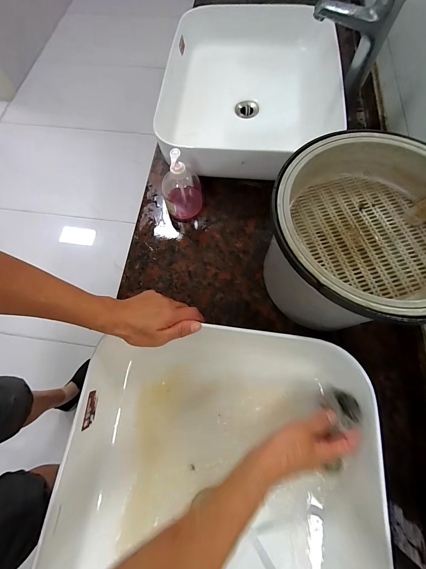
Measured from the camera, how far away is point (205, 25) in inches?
26.98

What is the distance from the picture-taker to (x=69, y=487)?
401 mm

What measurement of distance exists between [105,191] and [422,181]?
1877mm

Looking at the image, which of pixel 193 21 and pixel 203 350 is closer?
pixel 203 350

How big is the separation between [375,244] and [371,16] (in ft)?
1.527

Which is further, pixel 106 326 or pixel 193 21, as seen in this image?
pixel 193 21

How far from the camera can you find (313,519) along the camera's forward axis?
0.440 meters

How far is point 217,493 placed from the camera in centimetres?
35.1

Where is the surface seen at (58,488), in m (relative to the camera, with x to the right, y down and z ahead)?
(-0.200, 0.253, 0.392)

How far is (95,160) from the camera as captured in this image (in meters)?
1.730

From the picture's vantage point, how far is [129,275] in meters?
0.591

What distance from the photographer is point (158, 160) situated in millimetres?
672

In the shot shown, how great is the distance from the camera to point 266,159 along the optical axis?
53.3 centimetres

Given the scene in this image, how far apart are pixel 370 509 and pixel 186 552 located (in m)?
0.248

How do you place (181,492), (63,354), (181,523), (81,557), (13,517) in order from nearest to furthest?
(181,523) < (81,557) < (181,492) < (13,517) < (63,354)

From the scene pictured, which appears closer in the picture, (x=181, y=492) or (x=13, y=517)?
(x=181, y=492)

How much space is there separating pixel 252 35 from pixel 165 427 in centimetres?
97.6

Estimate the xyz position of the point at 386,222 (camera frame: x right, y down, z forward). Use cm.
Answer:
(25.2, -9.6, 41.5)

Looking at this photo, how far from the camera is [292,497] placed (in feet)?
1.493

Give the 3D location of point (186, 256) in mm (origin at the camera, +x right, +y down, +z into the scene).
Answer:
(-60, -67, 601)

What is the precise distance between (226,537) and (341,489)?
202mm

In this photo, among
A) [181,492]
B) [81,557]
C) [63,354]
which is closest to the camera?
[81,557]

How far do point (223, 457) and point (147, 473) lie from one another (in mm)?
115
